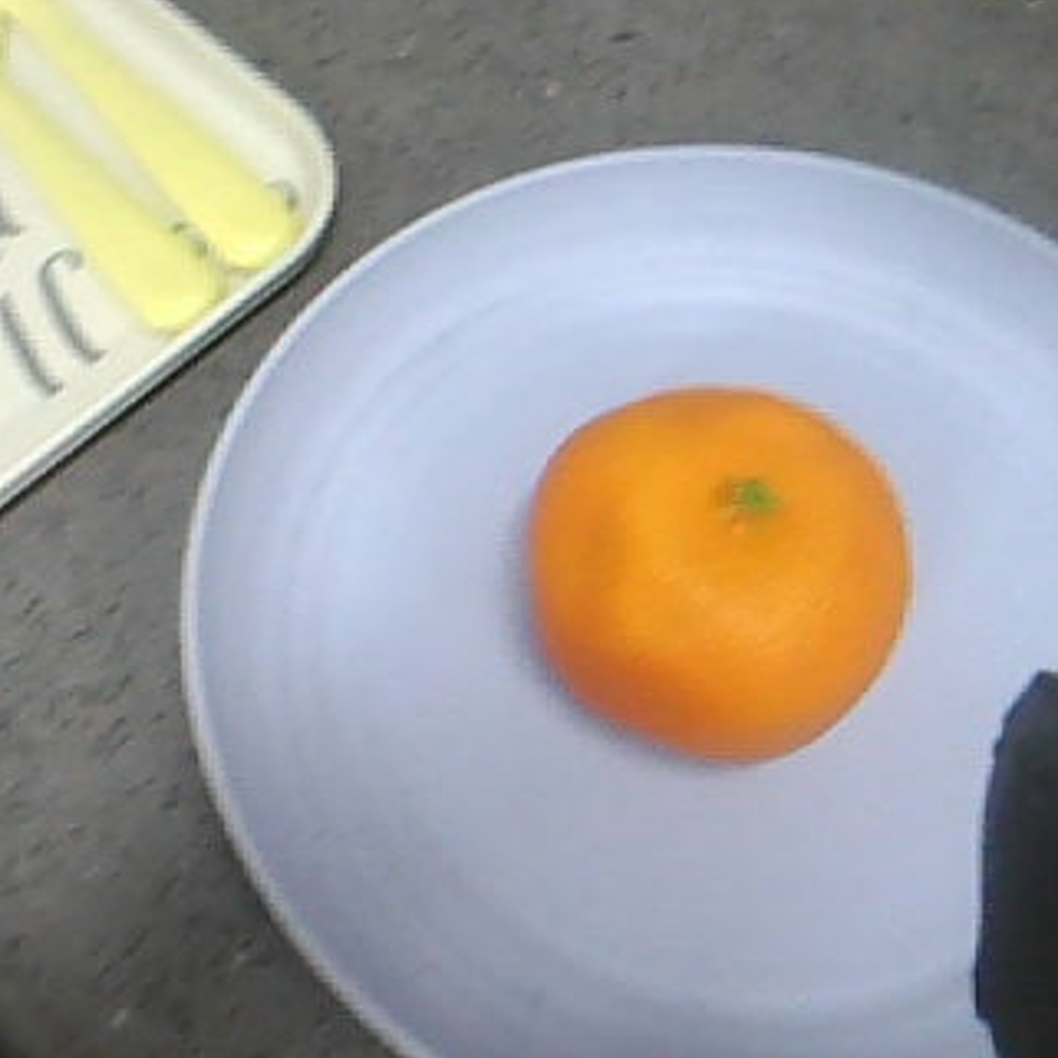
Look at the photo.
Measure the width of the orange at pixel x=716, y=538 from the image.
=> around 7.0 cm
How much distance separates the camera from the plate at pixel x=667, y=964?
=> around 30.6 cm
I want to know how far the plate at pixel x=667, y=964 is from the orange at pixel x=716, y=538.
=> around 8.4 cm
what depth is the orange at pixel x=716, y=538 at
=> around 28.3 cm
